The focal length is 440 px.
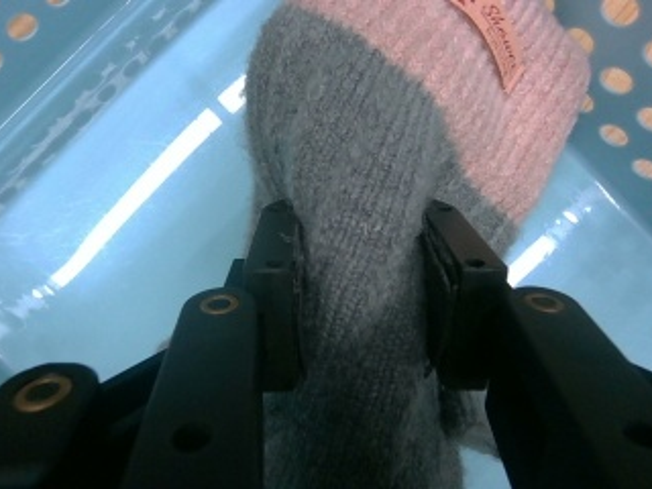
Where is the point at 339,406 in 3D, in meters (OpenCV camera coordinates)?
(0.003, 0.032, 0.088)

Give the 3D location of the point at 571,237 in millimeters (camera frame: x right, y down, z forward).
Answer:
(90, -3, 161)

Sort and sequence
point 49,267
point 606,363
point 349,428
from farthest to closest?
point 49,267, point 349,428, point 606,363

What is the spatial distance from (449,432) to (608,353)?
0.151ft

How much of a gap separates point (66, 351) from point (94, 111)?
8.5 cm

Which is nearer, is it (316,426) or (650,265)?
(316,426)

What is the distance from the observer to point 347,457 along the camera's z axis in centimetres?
8.8

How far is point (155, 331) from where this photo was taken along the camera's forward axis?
15.6 centimetres

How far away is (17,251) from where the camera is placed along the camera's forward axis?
0.505 feet

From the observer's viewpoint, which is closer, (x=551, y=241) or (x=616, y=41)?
(x=616, y=41)

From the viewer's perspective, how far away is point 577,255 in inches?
6.35

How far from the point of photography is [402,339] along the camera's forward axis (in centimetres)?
8.9

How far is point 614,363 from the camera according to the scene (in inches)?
2.37

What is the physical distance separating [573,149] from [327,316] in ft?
0.410

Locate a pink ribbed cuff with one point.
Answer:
[524,129]

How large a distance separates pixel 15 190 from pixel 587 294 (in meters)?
0.209

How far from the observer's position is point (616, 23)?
0.111 meters

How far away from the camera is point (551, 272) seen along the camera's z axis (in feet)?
0.528
